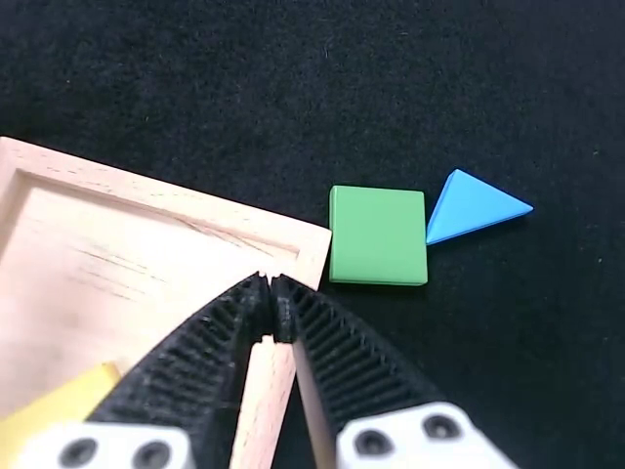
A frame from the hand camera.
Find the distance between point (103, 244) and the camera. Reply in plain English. About 15.8cm.
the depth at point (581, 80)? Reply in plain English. Close to 20.5cm.
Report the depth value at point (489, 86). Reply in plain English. Roughly 19.8cm from the viewpoint.
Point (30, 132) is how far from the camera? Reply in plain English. That's 16.7cm.
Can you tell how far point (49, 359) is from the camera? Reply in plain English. 14.7cm, roughly.
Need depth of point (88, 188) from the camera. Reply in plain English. About 15.7cm from the camera.
